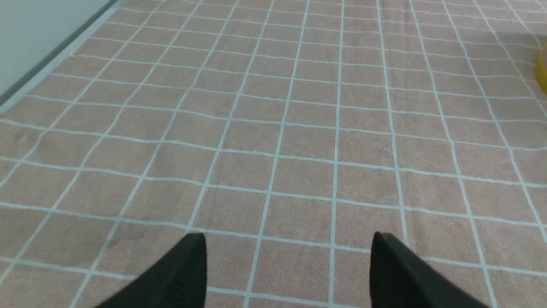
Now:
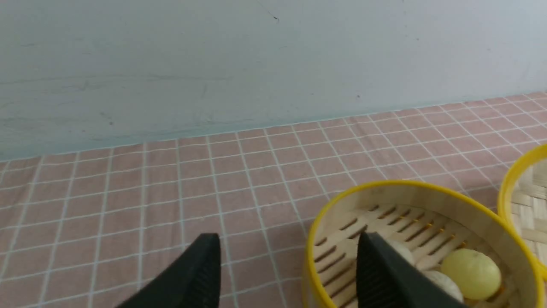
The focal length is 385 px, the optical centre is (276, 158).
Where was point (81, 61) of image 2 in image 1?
out of view
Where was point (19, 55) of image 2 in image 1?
out of view
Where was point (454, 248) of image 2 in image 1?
out of view
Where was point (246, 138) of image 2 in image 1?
out of view
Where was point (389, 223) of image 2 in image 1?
out of view
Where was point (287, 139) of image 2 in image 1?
out of view
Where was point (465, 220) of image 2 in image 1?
out of view
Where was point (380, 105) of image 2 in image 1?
out of view
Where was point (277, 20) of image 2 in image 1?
out of view
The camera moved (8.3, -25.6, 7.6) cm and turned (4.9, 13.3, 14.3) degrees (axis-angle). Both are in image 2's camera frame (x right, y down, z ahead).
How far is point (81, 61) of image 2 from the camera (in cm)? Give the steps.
Same point in image 1: out of view, so can't triangulate
Depth by eye ≈ 53.3 cm
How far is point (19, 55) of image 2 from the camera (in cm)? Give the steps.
Same point in image 1: out of view, so can't triangulate
Depth by eye ≈ 51.1 cm
